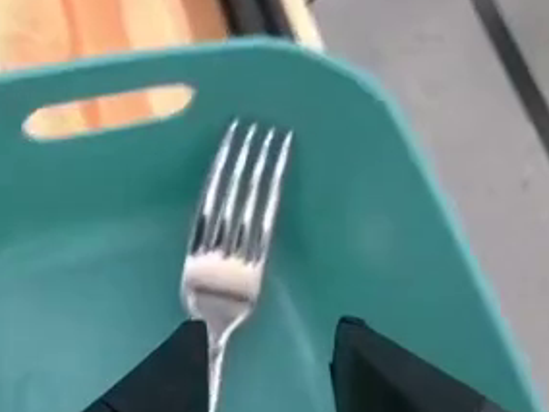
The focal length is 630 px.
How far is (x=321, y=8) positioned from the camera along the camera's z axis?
1.399 m

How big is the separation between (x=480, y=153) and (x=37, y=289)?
125.7cm

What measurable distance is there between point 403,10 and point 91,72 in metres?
1.403

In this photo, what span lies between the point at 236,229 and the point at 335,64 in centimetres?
5.9

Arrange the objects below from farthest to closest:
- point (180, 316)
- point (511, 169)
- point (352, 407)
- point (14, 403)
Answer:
point (511, 169) > point (180, 316) > point (14, 403) > point (352, 407)

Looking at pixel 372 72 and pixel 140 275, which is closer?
pixel 140 275

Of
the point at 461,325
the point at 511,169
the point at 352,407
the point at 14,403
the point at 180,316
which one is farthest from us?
the point at 511,169

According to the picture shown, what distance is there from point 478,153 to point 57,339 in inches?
49.47

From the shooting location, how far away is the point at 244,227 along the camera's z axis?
201mm

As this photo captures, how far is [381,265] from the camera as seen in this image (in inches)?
7.42

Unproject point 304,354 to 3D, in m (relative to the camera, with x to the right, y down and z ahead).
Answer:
(0.010, 0.051, 0.215)

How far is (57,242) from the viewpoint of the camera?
0.208 meters

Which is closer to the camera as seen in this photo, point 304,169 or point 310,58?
point 310,58

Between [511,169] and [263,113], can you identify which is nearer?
[263,113]

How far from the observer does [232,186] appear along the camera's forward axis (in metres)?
0.200

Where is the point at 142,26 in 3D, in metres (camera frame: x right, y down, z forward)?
(-0.056, -0.075, 0.261)

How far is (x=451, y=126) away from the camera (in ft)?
4.450

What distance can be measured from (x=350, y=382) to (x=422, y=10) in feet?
4.894

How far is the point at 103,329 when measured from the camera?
0.663 ft

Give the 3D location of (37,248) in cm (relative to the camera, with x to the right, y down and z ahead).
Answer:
(-8.0, 1.4, 20.5)

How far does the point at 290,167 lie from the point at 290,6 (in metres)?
0.093

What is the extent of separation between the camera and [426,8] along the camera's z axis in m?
1.482

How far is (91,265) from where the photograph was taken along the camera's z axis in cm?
20.9
